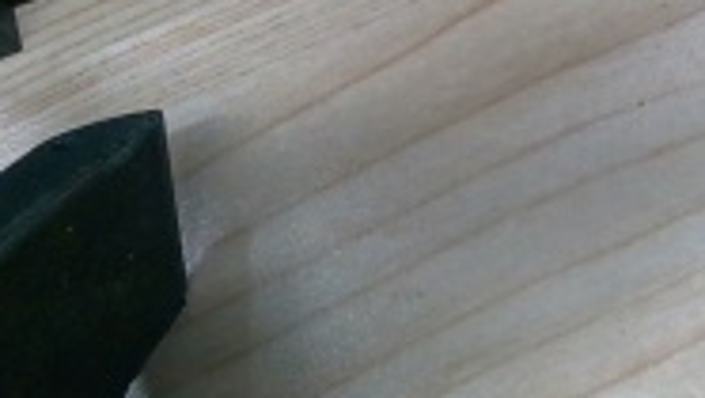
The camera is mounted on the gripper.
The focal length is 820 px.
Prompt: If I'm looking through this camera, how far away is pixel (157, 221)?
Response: 3.1 inches

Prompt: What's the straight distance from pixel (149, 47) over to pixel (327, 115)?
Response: 1.0 inches

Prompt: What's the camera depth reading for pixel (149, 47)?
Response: 4.0 inches

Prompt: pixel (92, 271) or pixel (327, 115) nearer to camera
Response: pixel (92, 271)

